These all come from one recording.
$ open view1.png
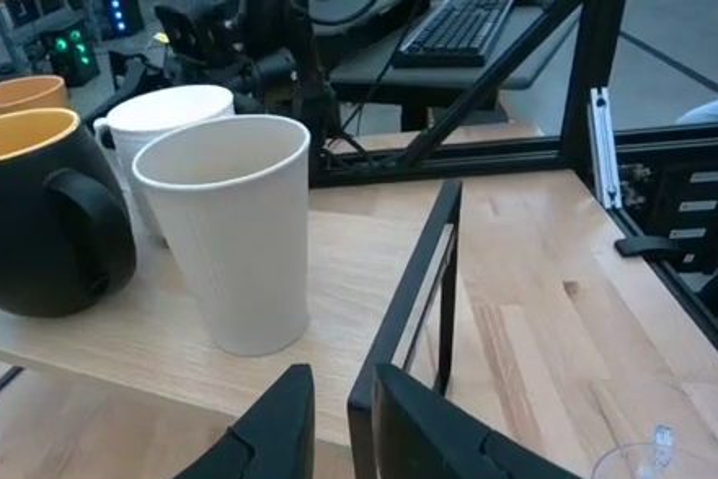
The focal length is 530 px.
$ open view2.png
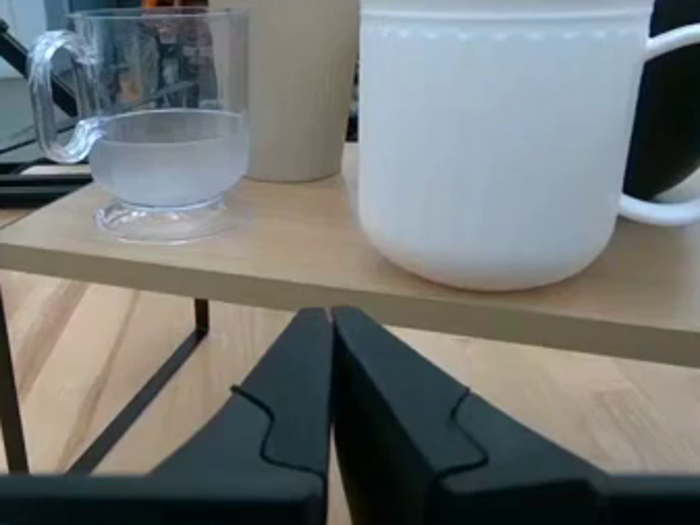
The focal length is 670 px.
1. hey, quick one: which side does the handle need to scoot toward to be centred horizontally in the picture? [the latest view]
right
